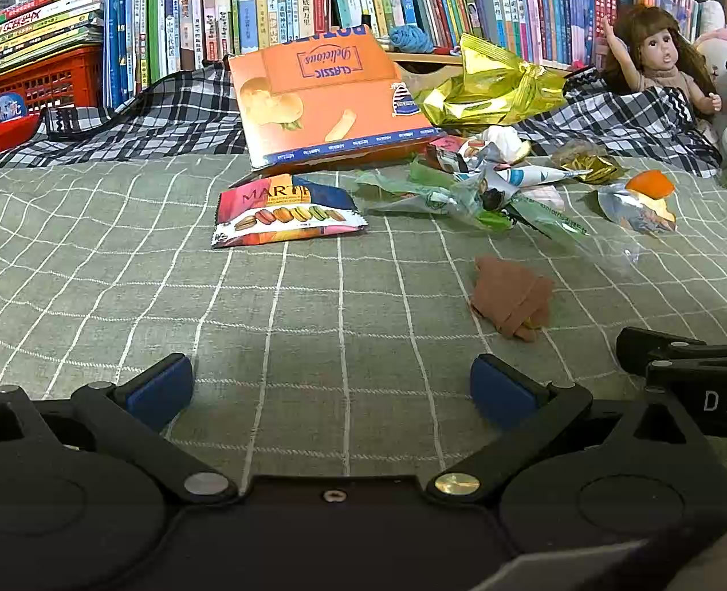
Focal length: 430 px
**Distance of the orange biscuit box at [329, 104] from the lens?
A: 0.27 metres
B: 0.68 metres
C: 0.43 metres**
A

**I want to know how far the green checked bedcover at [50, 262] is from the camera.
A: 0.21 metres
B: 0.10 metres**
A

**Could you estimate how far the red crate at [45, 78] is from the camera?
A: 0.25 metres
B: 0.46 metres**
B

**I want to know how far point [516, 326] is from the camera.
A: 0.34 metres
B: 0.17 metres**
B

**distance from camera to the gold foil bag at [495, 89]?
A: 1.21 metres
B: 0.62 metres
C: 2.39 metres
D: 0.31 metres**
D

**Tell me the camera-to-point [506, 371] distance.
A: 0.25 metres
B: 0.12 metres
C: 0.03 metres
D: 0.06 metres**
B

